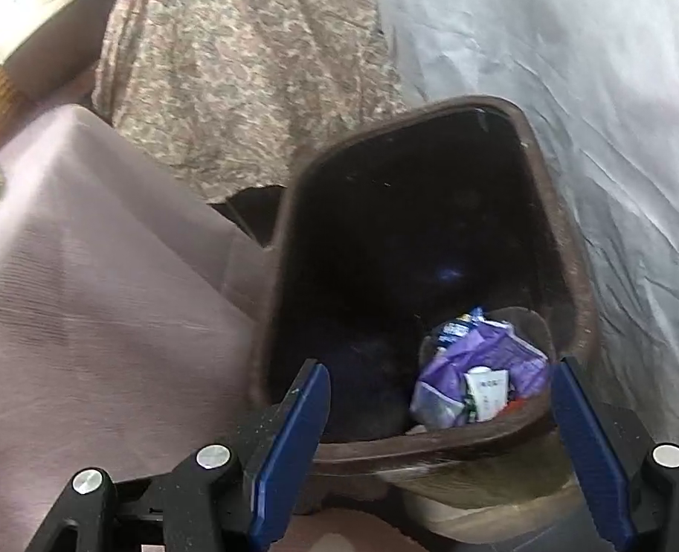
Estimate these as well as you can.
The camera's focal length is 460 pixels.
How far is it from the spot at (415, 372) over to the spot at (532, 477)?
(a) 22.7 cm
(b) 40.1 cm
a
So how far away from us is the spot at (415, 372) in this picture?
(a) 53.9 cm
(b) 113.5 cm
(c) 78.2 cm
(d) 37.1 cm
a
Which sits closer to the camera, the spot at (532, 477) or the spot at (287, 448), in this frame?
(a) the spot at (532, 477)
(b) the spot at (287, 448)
b
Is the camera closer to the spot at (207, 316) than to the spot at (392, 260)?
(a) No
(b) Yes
b
